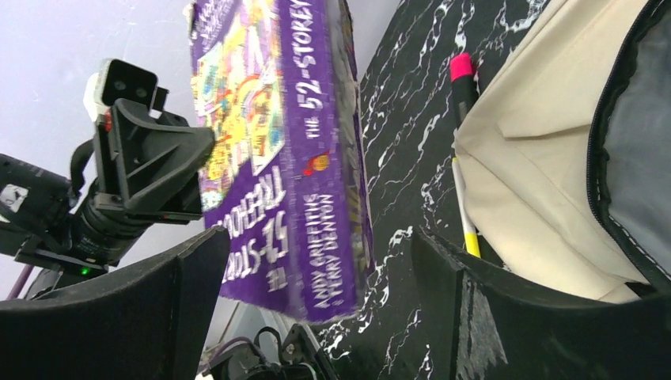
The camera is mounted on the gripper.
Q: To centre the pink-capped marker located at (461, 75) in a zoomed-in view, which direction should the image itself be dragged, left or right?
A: left
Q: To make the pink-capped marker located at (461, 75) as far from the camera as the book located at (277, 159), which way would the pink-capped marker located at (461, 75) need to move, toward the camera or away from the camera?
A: toward the camera
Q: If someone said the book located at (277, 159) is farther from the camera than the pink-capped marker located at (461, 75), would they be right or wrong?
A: wrong
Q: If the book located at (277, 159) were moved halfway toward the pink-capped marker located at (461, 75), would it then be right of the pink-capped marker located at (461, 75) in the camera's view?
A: no
